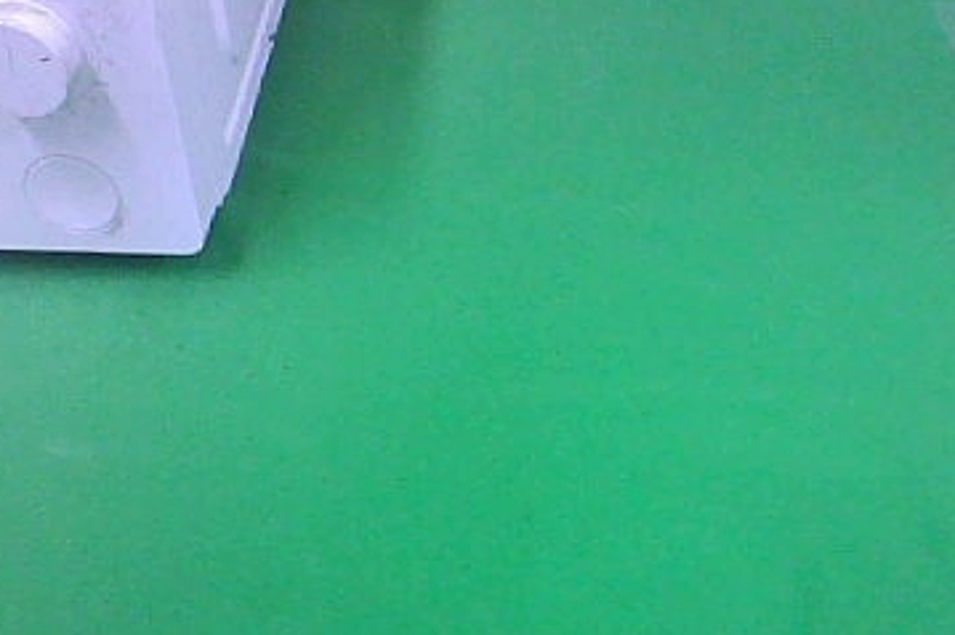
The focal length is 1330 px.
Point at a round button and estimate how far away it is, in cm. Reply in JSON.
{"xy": [70, 189], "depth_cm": 50.0}
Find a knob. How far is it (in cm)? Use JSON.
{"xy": [22, 57], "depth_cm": 44.1}
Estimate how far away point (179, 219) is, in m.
0.512
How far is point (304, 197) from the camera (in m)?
0.577
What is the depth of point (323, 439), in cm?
48.6
